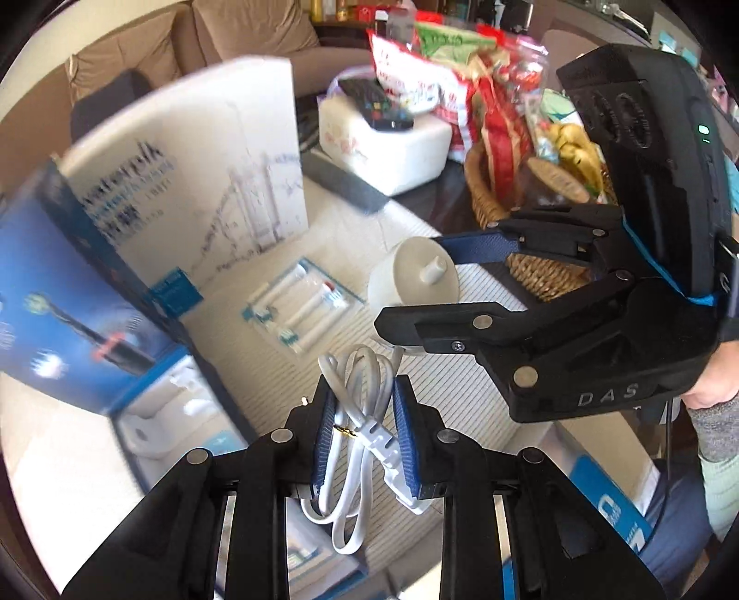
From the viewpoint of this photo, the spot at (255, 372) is 24 centimeters away.
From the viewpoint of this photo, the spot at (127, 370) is 16 centimeters away.
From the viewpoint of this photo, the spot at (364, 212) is 34 centimeters away.
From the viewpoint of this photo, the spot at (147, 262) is 19 centimeters away.
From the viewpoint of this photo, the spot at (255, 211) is 26 centimeters away.
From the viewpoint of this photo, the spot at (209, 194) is 20 centimeters away.
